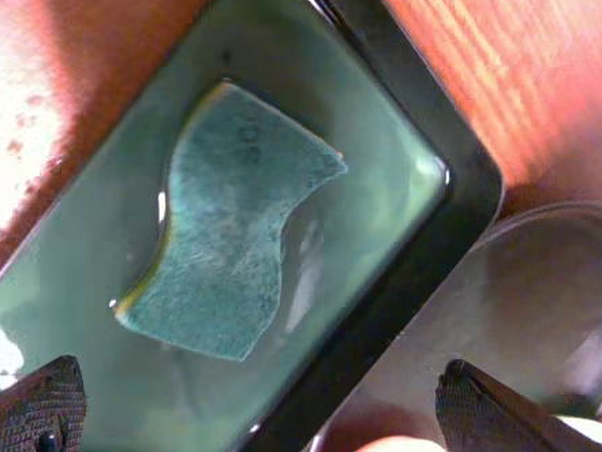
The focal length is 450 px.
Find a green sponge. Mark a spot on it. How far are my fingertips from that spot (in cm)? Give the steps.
Where the fingertips would meet: at (259, 383), depth ≈ 9.5 cm
Green sponge: at (250, 163), depth ≈ 18.7 cm
Ahead = object depth − fingertip depth = 18.7 − 9.5 = 9.2 cm
Right of the fingertips ≈ -0.5 cm
Down from the fingertips ≈ -6.0 cm
Distance = √(ahead² + right² + down²) = √(9.2² + (-0.5)² + (-6.0)²) = 11.0 cm
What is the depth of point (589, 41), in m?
0.281
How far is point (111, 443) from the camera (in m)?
0.241
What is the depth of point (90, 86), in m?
0.180
